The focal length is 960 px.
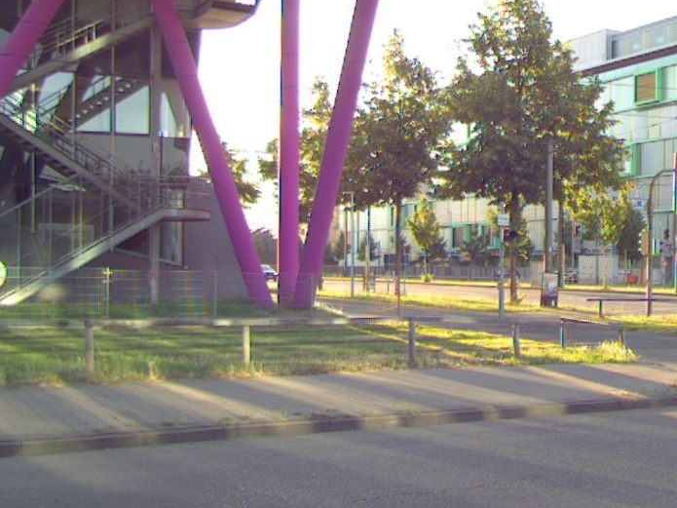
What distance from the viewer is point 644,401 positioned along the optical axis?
11.8m

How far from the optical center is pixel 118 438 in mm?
9277

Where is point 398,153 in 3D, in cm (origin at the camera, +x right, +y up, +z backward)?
(319, 491, -4893)

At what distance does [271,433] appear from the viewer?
954 cm

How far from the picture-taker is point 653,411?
1069cm

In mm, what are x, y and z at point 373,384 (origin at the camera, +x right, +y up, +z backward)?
(473, -1591, -12170)

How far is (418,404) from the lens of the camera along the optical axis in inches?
423

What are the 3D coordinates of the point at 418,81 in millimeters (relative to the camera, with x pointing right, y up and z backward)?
(4193, 8418, -48882)

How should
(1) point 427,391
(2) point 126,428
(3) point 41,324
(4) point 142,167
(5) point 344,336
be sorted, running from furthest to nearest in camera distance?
(4) point 142,167
(3) point 41,324
(5) point 344,336
(1) point 427,391
(2) point 126,428

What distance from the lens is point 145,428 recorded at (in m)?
9.38

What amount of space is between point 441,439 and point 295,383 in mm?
3470

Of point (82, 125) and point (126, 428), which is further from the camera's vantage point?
point (82, 125)

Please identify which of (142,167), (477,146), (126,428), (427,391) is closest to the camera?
(126,428)

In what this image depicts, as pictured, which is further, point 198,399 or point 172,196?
point 172,196

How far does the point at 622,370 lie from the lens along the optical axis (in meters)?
14.1

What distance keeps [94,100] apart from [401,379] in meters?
33.0

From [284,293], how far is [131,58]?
1051 cm

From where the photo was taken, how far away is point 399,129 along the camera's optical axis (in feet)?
159

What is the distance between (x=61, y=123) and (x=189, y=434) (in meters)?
29.0

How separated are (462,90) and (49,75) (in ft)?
51.4

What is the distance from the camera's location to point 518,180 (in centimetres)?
3756

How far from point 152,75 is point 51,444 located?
26119 millimetres
